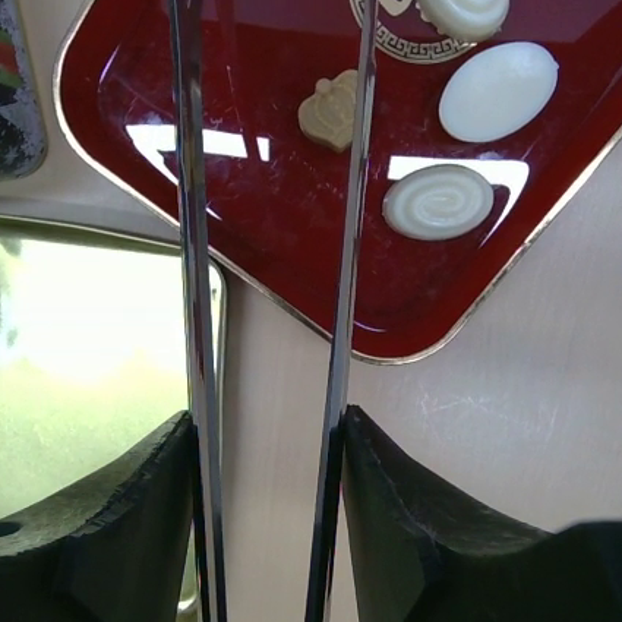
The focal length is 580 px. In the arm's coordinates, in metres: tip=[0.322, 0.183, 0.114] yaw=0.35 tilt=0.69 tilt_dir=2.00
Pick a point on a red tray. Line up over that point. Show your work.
Red tray: at (616, 44)
Spot straight below the gripper: (293, 357)
Gap right in the picture ≈ 0.113 m
Gap up in the picture ≈ 0.110 m
Picture right, in the arm's axes = (cos(yaw), sin(yaw)) = (cos(0.35), sin(0.35)) = (0.939, 0.343)
Picture up, in the arm's axes = (-sin(yaw), cos(yaw)) = (-0.343, 0.939)
Move = gap right × picture right + gap up × picture up = 0.113 × (0.939, 0.343) + 0.110 × (-0.343, 0.939) = (0.068, 0.142) m
Target = tip + move = (0.322, 0.183) + (0.068, 0.142) = (0.390, 0.325) m
Length of the move = √(0.068² + 0.142²) = 0.157 m
Lined up already (within 0.02 m)? 0.157 ≥ 0.02, so no
